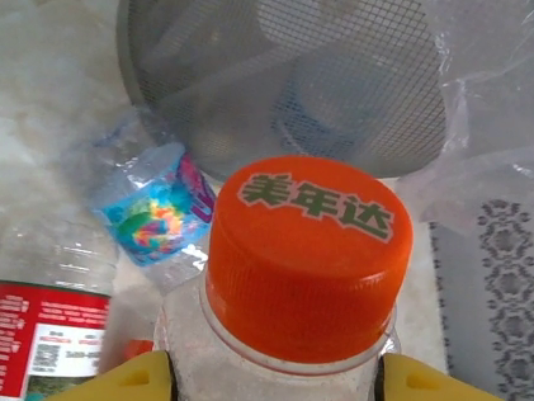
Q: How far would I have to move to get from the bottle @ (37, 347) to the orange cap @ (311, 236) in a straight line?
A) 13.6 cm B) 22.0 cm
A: B) 22.0 cm
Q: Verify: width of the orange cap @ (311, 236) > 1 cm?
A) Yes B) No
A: A) Yes
